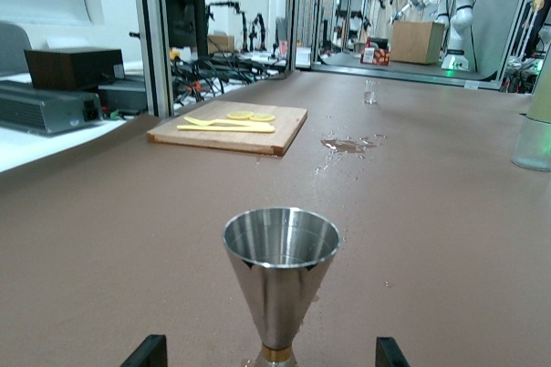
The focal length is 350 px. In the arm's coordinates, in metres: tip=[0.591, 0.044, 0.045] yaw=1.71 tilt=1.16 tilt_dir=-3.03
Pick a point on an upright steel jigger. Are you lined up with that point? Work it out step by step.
Upright steel jigger: at (279, 306)
Going straight down, the gripper lands at: (272, 352)
Gap right in the picture: about 0.003 m
Gap up in the picture: about -0.014 m, after correcting for the viewing angle (in raw pixels, the point is above the landing spot)
Picture right, in the arm's axes = (cos(yaw), sin(yaw)) = (cos(1.71), sin(1.71)) = (-0.139, 0.990)
Picture up, in the arm's axes = (-sin(yaw), cos(yaw)) = (-0.990, -0.139)
Move = gap right * picture right + gap up * picture up = 0.003 * (-0.139, 0.990) + (-0.014) * (-0.990, -0.139) = (0.013, 0.005) m
New position = tip + move = (0.591, 0.044) + (0.013, 0.005) = (0.604, 0.049) m
Distance to move = sqrt(0.013^2 + 0.005^2) = 0.014 m
Lined up (within 0.02 m)? 0.014 < 0.02, so yes
